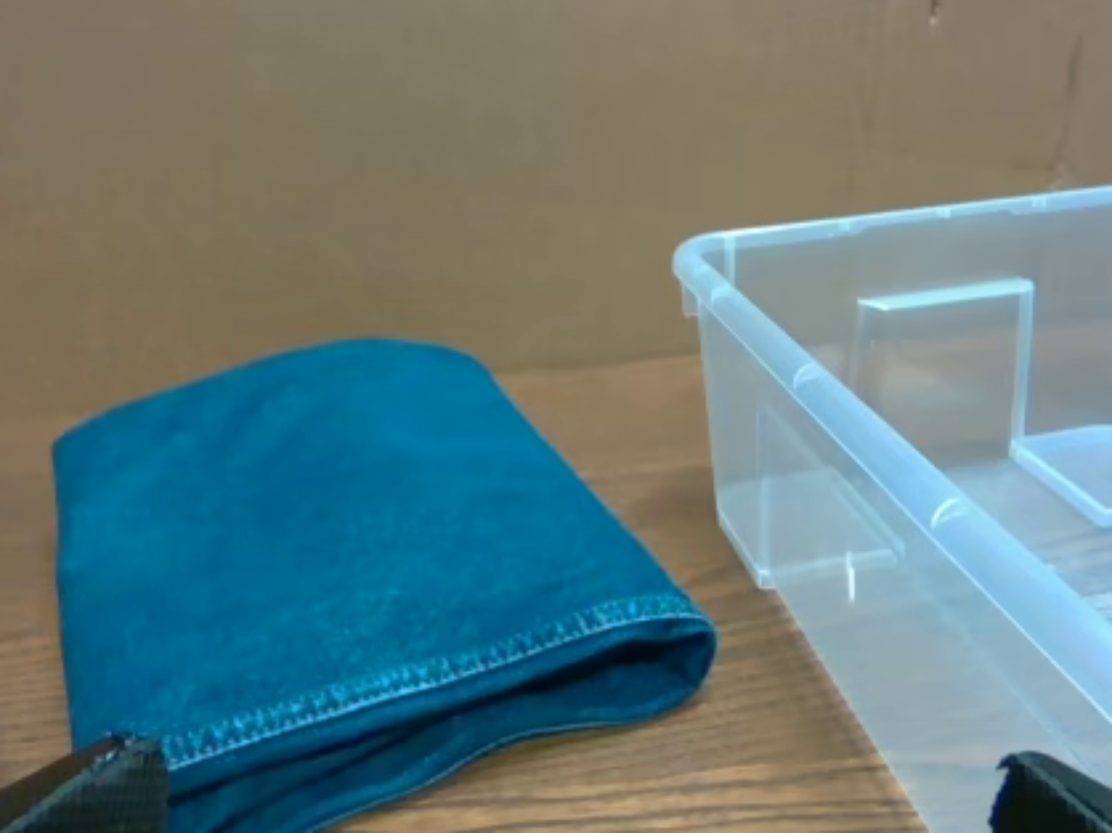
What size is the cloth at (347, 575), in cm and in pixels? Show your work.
Physical size ≈ 20.6 cm
Endpoints: (67, 681), (584, 487)
Apparent size = √((584 - 67)² + (681 - 487)²) = 552 px
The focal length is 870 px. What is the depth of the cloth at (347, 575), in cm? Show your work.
Depth = focal length · physical size / apparent size = 870 · 20.6 / 552 = 32.5 cm
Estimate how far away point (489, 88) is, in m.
0.529
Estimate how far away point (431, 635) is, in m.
0.296
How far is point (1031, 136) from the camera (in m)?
0.572
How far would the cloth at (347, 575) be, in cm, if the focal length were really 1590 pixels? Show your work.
Depth = focal length · physical size / apparent size = 1590 · 20.6 / 552 = 59.3 cm
